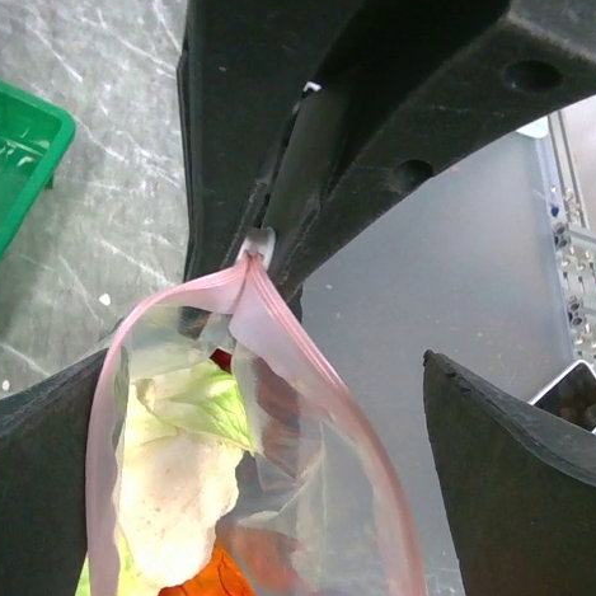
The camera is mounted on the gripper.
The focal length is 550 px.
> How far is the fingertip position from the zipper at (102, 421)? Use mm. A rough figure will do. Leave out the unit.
46
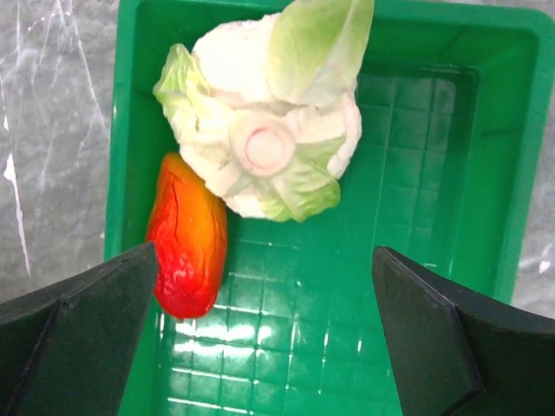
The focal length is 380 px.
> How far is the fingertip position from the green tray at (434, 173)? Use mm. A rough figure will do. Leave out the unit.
173
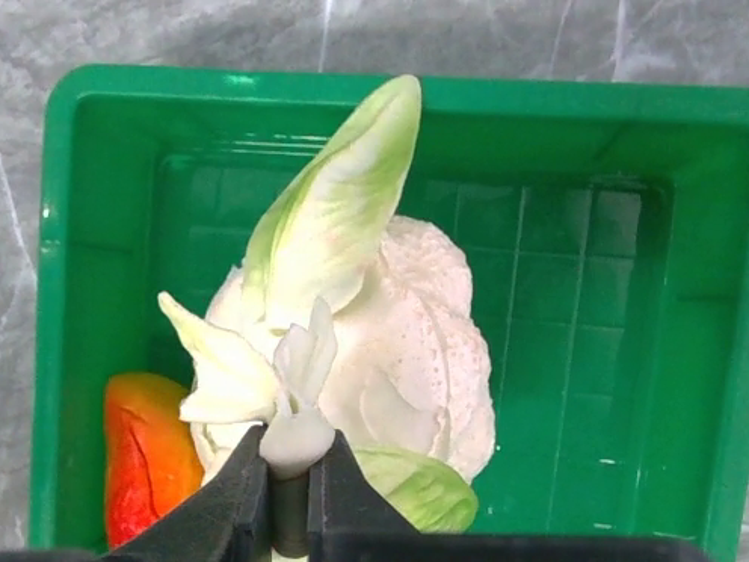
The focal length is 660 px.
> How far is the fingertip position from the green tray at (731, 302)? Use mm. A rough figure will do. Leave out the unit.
151
